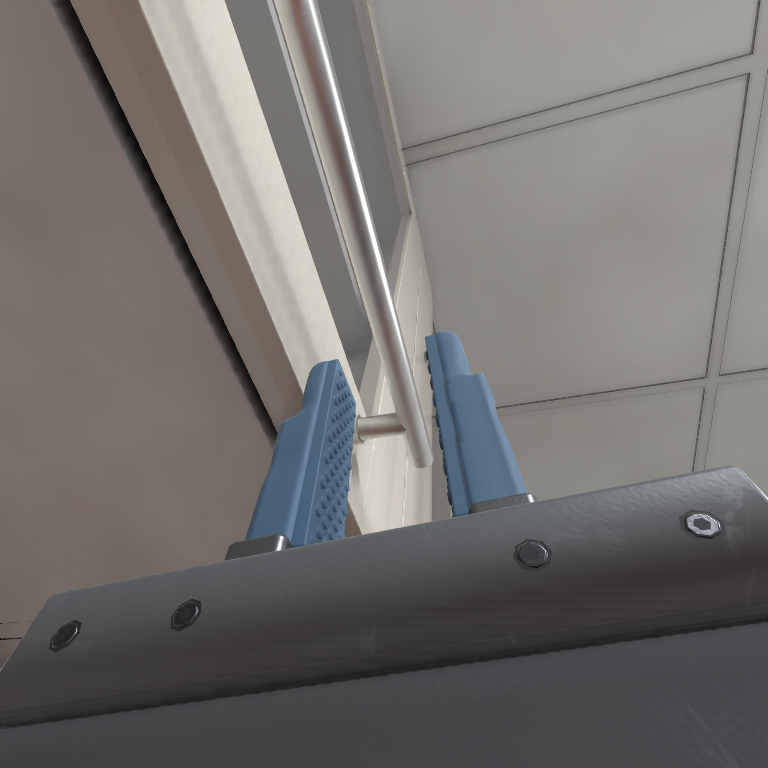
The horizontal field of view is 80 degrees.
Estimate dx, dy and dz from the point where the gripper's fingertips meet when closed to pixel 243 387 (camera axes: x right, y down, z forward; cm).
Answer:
(-5.6, 0.6, 2.2)

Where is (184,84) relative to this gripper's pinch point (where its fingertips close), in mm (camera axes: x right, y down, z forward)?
(-58, -81, -26)

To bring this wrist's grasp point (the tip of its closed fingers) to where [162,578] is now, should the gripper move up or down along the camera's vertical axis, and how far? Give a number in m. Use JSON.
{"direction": "down", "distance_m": 0.036}

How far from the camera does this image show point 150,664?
2.43 inches

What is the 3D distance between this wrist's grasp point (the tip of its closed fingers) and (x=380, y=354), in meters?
0.043

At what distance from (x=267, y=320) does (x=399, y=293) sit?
0.321 metres

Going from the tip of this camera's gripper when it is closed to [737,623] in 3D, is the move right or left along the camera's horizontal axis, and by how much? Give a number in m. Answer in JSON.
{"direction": "right", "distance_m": 0.036}

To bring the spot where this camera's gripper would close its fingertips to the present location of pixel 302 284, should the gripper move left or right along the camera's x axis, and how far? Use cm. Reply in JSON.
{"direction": "left", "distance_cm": 3.7}

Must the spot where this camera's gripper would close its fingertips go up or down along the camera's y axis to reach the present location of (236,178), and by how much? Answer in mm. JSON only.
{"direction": "up", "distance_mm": 64}

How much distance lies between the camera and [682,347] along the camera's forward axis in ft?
3.236

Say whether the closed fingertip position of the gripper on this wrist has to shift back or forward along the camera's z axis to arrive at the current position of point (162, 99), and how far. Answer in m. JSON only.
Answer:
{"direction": "back", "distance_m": 0.029}

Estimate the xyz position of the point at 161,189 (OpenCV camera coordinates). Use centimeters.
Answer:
(-6.8, -6.0, 13.9)

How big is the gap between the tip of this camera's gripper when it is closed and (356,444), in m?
0.079

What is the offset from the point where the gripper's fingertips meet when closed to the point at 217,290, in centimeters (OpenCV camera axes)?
(-5.9, -2.8, 0.2)

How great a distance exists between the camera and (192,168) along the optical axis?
0.443 ft

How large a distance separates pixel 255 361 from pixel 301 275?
0.157 feet

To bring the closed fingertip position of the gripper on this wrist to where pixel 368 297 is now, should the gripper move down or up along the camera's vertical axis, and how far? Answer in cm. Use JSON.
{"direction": "up", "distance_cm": 3.0}

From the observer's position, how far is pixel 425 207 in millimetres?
876

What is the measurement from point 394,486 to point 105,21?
0.854 feet

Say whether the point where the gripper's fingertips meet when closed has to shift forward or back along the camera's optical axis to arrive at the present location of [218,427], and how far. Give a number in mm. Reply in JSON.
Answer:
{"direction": "forward", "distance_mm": 34}
